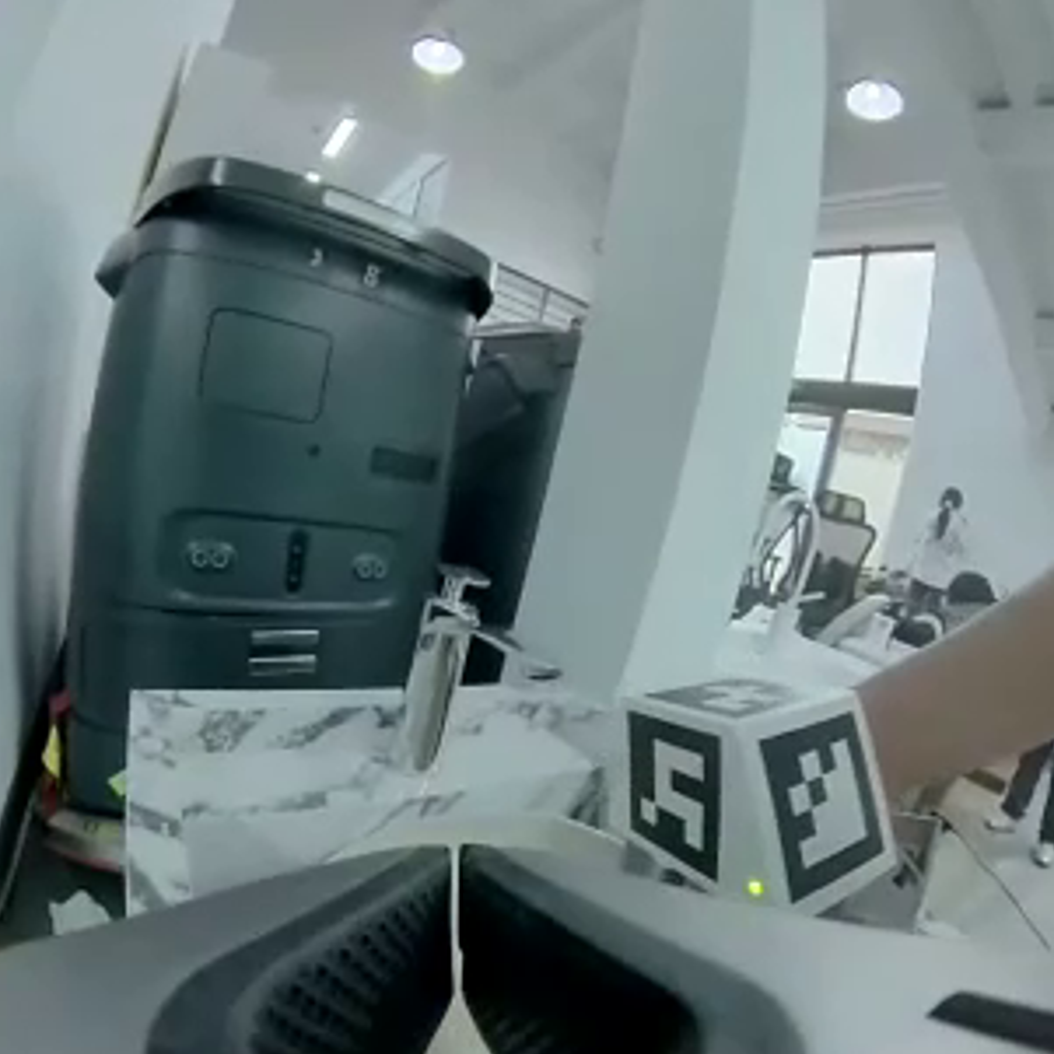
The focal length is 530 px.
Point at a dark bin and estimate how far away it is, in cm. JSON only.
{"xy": [285, 474], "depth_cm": 69.2}
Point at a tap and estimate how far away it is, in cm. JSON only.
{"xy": [432, 667], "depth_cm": 41.7}
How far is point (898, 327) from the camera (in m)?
4.110
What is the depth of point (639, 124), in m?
0.672
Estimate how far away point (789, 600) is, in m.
1.153
